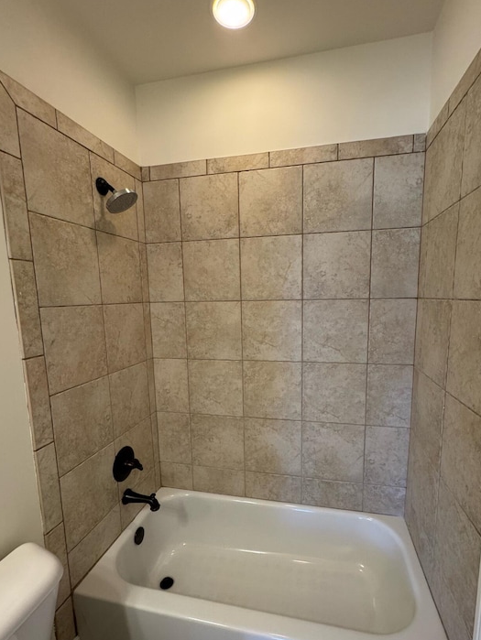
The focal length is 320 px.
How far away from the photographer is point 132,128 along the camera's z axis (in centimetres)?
173

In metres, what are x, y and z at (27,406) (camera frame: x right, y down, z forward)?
(-0.70, 0.29, 1.08)

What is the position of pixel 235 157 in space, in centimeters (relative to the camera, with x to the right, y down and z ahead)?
(-2, -80, 165)

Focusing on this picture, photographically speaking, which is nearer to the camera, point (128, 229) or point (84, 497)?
point (84, 497)

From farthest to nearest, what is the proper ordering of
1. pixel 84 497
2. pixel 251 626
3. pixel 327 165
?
pixel 327 165 → pixel 84 497 → pixel 251 626

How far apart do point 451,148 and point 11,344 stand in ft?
5.26

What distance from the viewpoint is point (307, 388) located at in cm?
163

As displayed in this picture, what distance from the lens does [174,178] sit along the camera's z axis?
5.69ft

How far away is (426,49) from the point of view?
140 cm

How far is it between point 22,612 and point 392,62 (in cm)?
232

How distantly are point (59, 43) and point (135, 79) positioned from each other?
0.49 m

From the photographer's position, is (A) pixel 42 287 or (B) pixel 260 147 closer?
(A) pixel 42 287

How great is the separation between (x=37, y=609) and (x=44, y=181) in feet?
4.33

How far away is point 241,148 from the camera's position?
1.64 meters

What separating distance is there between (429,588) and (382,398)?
2.48 ft

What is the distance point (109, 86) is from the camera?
156 centimetres

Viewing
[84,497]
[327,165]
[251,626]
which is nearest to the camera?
[251,626]

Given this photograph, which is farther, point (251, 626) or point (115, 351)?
point (115, 351)

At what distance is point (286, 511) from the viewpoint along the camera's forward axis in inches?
66.5

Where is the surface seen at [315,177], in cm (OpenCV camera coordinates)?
(36, -67, 155)

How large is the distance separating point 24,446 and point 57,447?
0.41ft

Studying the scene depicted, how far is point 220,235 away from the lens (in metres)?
1.69

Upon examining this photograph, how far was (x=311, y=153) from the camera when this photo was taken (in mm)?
1548
